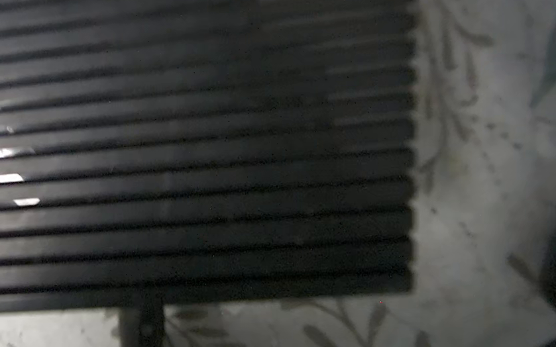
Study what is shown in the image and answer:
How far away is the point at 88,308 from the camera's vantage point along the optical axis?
0.06 meters

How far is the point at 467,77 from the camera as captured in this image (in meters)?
0.09

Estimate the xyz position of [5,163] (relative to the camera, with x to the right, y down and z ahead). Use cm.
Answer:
(-3.6, -0.1, 5.3)

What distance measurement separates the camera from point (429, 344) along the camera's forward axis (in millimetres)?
107

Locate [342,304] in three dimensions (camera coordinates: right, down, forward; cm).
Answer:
(1.1, 2.4, 10.1)

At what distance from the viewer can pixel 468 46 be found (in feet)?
0.29

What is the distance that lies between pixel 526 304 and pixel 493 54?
0.154 ft

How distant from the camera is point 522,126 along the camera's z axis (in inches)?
3.72

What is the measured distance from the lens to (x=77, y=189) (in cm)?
5.6

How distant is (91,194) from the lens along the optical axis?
0.185 feet

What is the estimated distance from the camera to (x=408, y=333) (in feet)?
0.35
